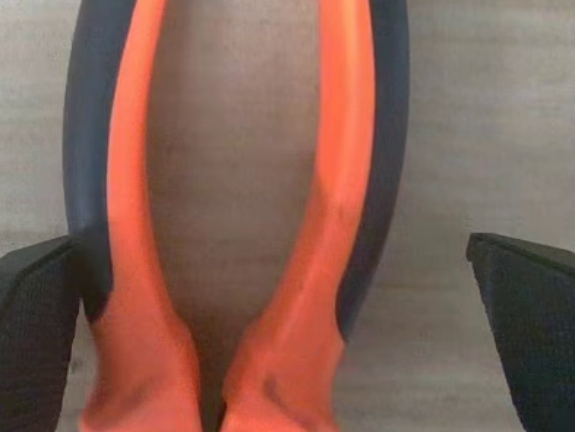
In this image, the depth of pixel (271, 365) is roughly 9.4 cm.
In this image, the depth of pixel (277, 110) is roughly 10.6 cm.
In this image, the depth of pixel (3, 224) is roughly 10.3 cm.
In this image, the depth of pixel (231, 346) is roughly 11.0 cm.
